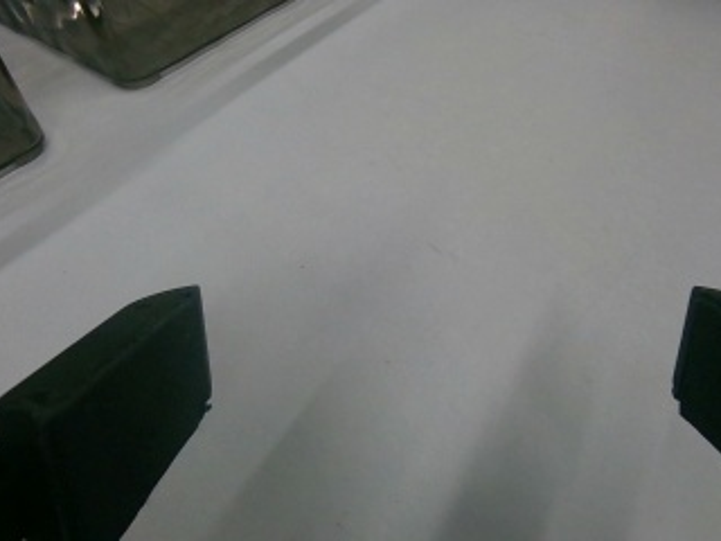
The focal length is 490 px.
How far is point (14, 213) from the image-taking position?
0.526ft

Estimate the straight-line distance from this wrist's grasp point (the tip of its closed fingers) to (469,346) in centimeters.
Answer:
3.3

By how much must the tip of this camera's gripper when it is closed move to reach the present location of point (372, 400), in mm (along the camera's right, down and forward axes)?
(-15, 27, 17)

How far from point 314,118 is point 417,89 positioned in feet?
0.159

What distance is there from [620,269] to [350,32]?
162 mm

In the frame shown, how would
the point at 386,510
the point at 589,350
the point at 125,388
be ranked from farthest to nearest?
the point at 589,350
the point at 386,510
the point at 125,388

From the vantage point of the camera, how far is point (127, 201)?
165 millimetres

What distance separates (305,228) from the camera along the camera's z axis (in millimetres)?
161

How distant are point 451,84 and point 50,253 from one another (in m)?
0.164

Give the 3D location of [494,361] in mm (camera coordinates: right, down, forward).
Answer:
(38, 26, 137)

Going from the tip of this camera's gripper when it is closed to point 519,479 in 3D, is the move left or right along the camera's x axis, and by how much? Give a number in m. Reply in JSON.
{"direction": "right", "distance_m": 0.021}

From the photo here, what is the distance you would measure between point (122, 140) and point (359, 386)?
0.125m

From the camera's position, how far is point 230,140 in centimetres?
18.4

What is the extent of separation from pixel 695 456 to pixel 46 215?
7.95 inches

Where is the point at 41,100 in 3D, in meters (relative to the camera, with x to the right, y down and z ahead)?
(-0.119, -0.064, 0.191)

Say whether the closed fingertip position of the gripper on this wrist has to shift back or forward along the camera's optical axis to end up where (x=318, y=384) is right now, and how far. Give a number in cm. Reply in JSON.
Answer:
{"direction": "forward", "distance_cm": 1.9}

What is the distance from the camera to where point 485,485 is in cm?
11.7

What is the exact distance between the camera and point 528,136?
19.4cm

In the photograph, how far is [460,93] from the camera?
8.19 inches

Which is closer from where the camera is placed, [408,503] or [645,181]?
[408,503]

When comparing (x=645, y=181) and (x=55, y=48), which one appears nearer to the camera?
(x=645, y=181)

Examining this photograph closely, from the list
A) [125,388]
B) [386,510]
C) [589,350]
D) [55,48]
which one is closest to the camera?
[125,388]

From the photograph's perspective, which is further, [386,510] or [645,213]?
[645,213]

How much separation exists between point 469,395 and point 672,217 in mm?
109

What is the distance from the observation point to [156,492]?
115 millimetres

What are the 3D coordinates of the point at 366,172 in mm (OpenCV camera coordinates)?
(2, -36, 178)

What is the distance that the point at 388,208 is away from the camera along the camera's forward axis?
6.62 inches
